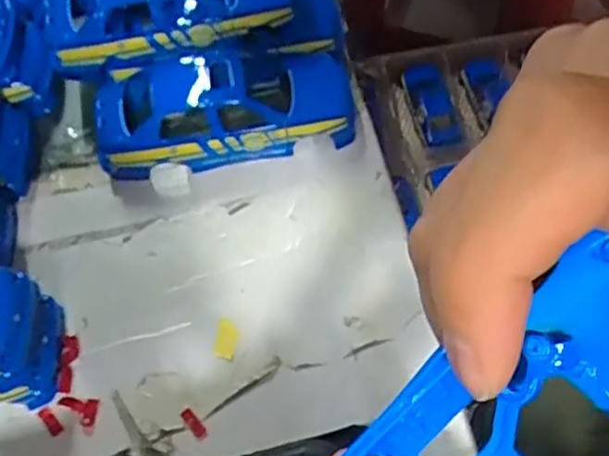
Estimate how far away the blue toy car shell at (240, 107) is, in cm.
36.5
